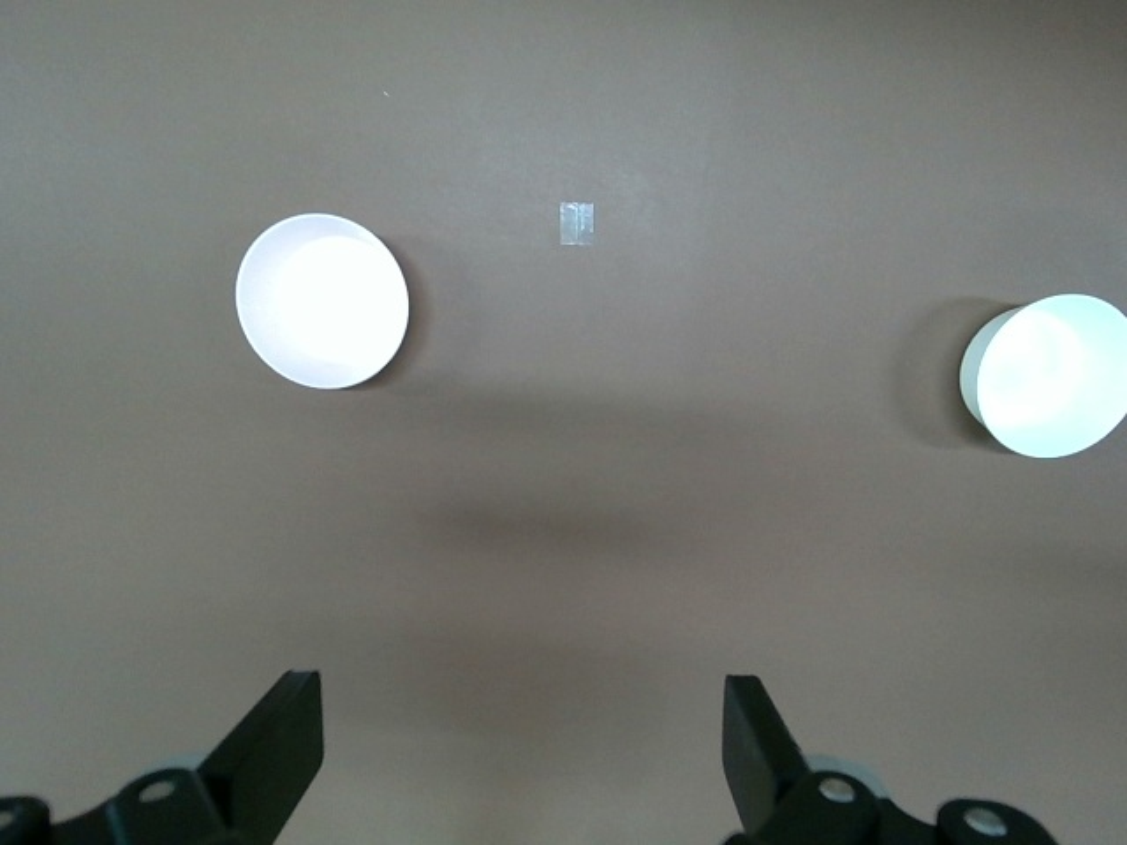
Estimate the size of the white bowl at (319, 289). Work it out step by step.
Actual span ≈ 12.3 cm
Edges: (322, 213), (322, 388)
Span in the image = 388 - 213 = 175 px
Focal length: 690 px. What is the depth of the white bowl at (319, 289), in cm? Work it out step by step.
Depth = focal length × actual span / span in the image = 690 × 12.3 / 175 = 48.5 cm
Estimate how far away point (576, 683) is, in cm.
58.8
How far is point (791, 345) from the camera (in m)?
0.523
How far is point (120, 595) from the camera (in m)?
0.572
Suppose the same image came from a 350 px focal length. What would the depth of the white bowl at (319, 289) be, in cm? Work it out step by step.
Depth = focal length × actual span / span in the image = 350 × 12.3 / 175 = 24.6 cm
